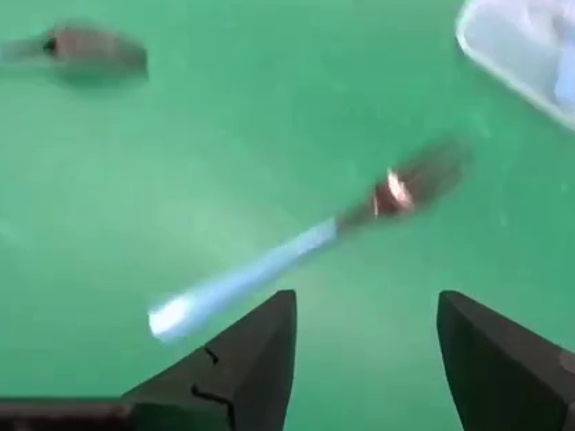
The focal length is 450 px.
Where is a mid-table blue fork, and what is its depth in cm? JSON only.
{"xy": [291, 245], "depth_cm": 25.4}
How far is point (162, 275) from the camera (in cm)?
23.7
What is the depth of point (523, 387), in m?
0.07
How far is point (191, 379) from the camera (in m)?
0.06
